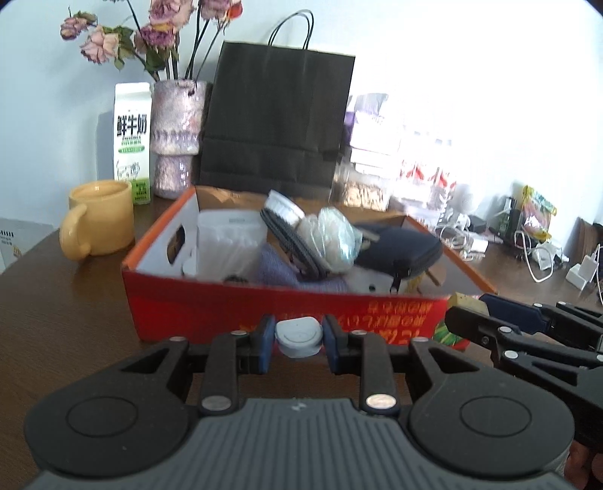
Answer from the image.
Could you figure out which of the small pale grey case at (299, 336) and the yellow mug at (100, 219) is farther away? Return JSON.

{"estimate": "yellow mug"}

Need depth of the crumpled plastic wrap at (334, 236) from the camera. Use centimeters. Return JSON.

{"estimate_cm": 25.3}

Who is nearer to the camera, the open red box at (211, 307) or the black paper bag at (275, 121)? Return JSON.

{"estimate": "open red box"}

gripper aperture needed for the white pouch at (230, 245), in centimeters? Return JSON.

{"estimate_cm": 5.9}

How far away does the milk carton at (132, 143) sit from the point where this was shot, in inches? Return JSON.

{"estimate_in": 16.5}

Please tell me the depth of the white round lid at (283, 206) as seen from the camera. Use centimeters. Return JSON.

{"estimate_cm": 25.7}

